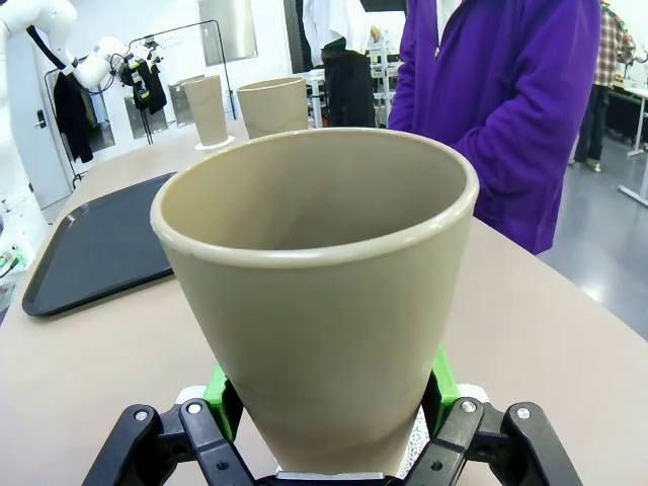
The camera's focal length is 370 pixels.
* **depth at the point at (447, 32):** 0.509 metres.
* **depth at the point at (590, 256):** 1.657 metres.
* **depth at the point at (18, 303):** 0.351 metres.
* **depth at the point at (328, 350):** 0.072 metres.
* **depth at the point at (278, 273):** 0.059 metres.
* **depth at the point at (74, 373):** 0.257 metres.
